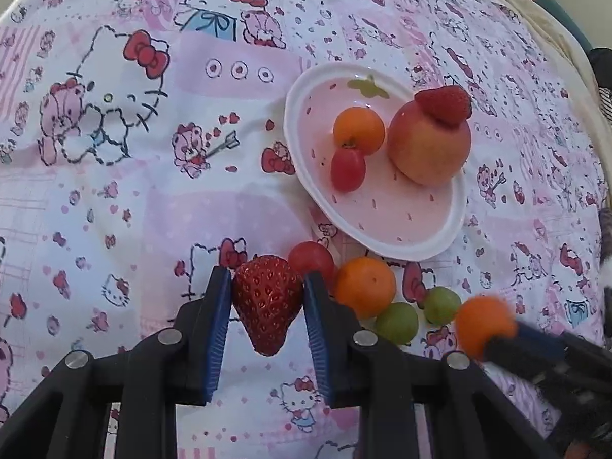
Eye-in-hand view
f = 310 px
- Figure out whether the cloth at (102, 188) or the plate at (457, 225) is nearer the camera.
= cloth
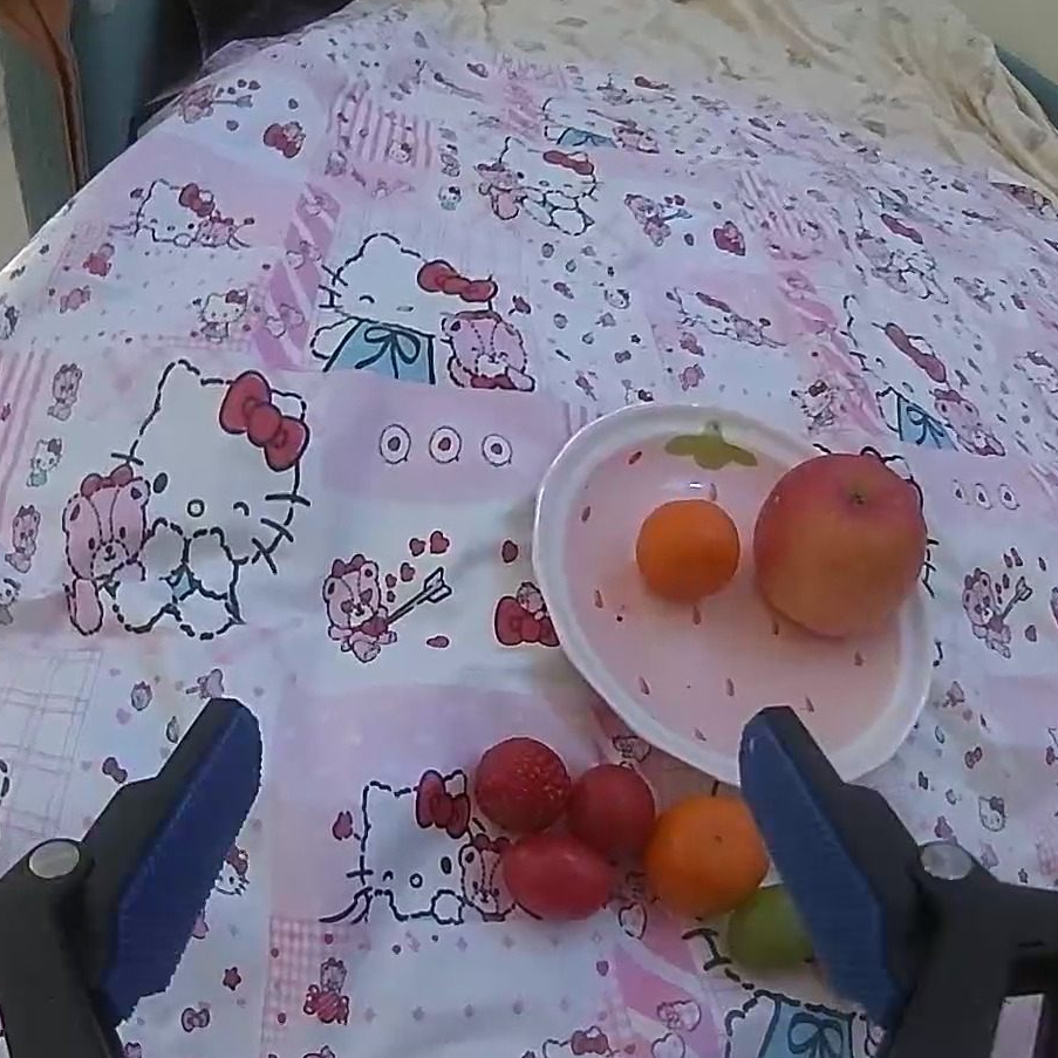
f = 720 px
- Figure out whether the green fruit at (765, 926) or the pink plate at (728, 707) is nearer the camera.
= green fruit
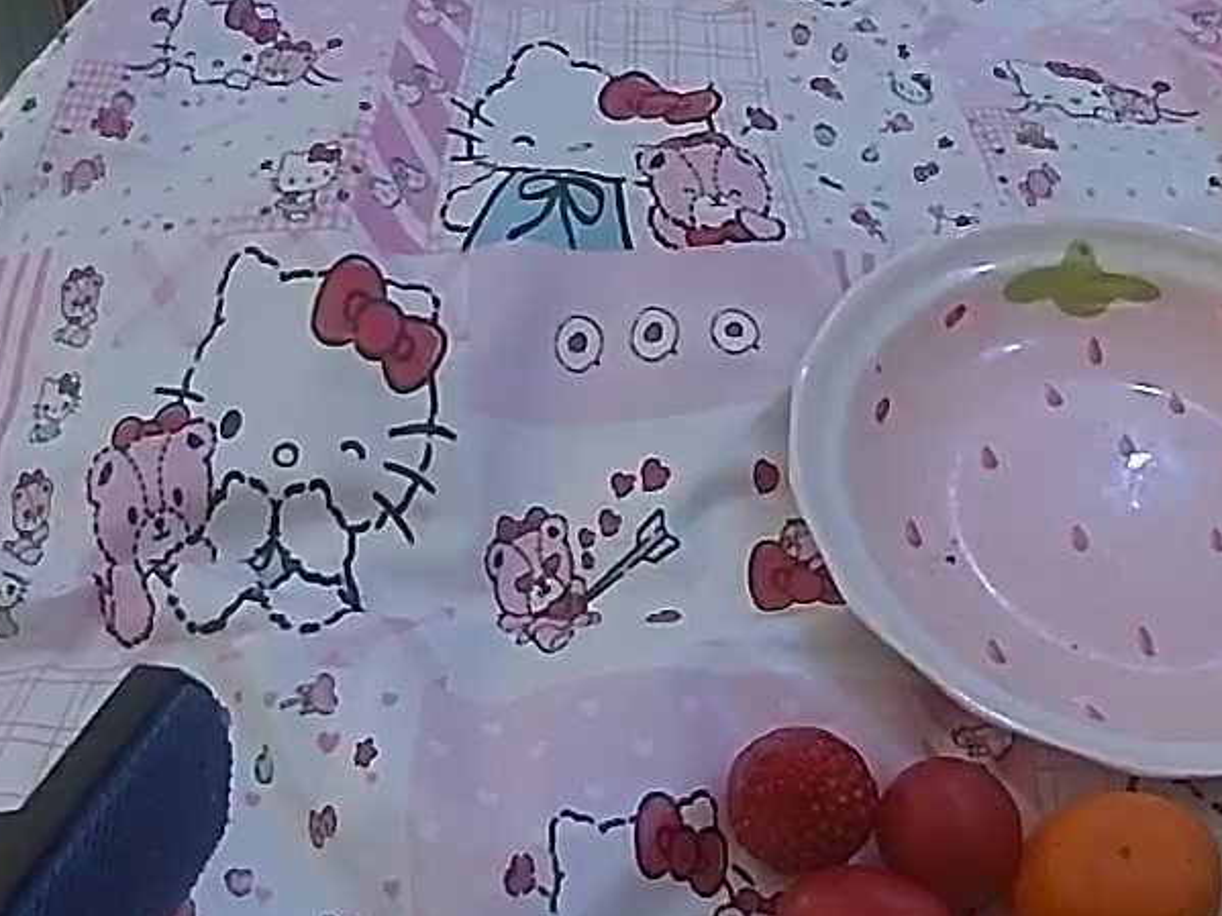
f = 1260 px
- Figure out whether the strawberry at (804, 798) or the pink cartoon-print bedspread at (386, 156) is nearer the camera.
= strawberry
